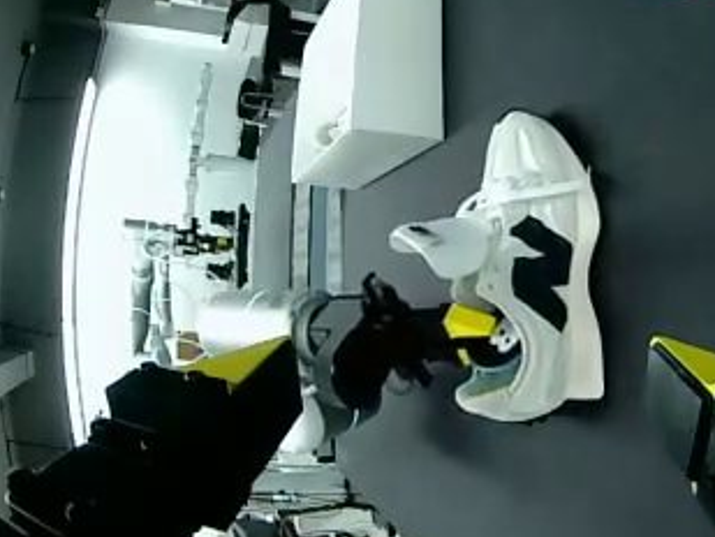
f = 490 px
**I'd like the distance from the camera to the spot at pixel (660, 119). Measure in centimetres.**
31.5

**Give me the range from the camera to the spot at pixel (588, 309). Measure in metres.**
0.385

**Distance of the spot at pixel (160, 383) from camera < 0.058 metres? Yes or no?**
no

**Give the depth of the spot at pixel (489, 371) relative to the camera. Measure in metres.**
0.422

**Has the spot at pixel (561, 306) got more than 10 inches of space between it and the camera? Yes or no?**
yes

